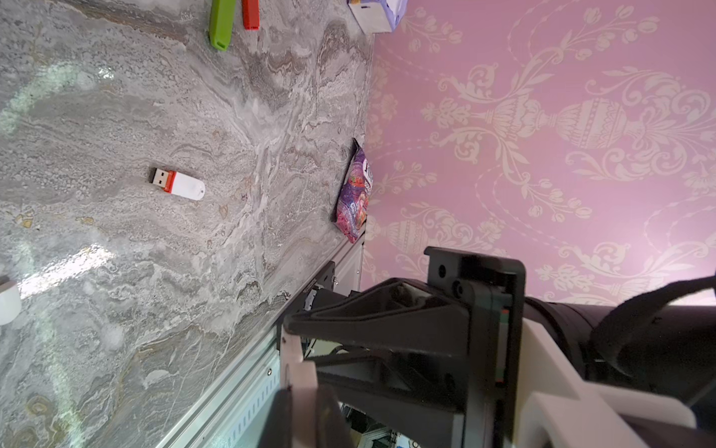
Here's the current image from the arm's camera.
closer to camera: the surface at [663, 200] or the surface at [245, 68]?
the surface at [245, 68]
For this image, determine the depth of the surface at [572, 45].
24.7 in
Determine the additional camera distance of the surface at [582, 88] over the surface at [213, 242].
12.7 in
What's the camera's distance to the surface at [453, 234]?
31.8 in
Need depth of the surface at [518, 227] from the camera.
29.9 in
